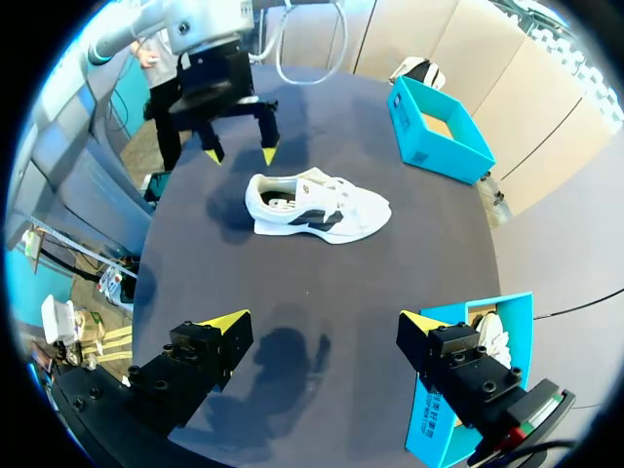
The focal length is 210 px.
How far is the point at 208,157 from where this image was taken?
1.482 ft

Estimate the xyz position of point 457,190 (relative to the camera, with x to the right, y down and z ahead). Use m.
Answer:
(0.426, -0.159, 0.551)

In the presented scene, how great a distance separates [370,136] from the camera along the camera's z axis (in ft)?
1.84

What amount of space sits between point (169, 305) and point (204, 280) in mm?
104

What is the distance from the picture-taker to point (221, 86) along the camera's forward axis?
0.472ft

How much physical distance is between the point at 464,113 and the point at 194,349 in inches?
37.76

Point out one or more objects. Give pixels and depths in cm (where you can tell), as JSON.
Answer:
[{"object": "shoe", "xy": [317, 207], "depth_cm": 33.8}, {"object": "shoebox", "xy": [427, 419]}]

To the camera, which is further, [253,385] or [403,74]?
[403,74]

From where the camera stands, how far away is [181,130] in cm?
15.0

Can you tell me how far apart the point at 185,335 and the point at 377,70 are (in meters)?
2.33

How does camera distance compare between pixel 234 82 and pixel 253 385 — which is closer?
pixel 234 82

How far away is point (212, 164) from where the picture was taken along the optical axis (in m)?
0.45

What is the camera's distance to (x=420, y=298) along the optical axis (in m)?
0.41

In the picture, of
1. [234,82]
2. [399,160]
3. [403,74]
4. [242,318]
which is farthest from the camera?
[403,74]

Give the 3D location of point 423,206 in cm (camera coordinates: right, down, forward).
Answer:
(26.0, -8.9, 49.8)

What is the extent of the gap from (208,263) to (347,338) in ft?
1.02

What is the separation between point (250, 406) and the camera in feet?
0.91

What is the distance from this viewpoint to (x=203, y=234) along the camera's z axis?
0.38 metres
